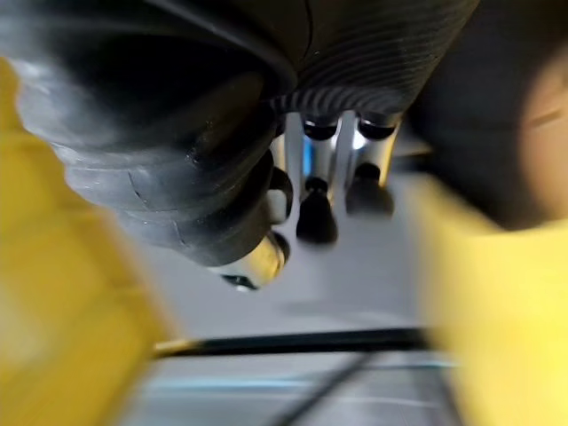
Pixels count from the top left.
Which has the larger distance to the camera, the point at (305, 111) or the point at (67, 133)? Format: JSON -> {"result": "point at (305, 111)"}
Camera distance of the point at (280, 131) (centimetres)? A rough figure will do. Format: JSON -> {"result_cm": 11}
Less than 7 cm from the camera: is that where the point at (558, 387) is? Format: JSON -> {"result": false}
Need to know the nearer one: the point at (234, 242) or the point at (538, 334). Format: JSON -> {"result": "point at (234, 242)"}
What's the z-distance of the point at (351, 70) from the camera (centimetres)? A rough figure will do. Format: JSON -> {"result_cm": 7}
